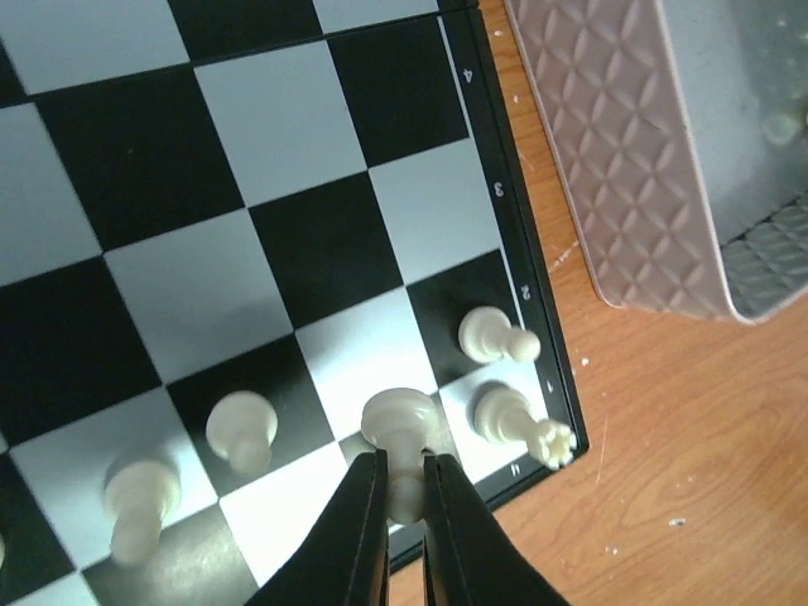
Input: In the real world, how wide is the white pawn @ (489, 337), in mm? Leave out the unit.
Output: 14
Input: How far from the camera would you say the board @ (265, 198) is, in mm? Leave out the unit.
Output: 116
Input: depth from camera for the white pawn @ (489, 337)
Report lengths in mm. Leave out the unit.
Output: 134
